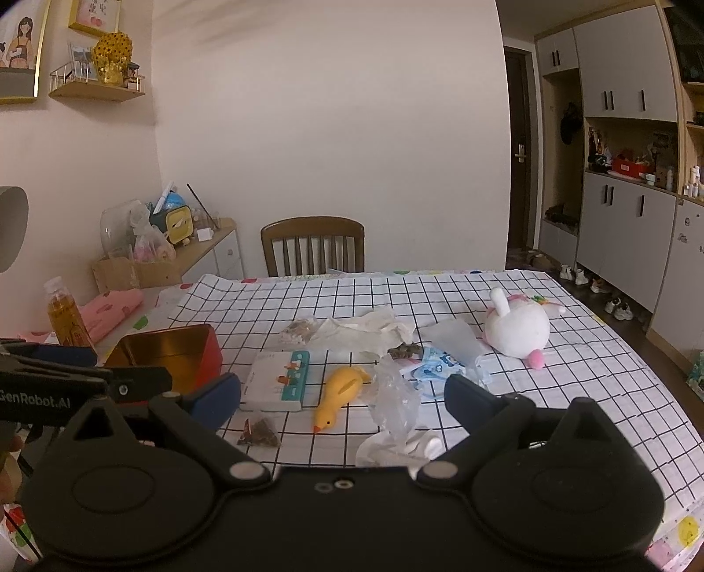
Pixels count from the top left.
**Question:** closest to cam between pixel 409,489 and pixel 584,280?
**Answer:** Pixel 409,489

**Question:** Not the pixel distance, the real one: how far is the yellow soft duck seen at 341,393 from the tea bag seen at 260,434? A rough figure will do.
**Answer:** Around 11 cm

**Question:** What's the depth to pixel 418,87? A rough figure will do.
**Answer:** Around 116 cm

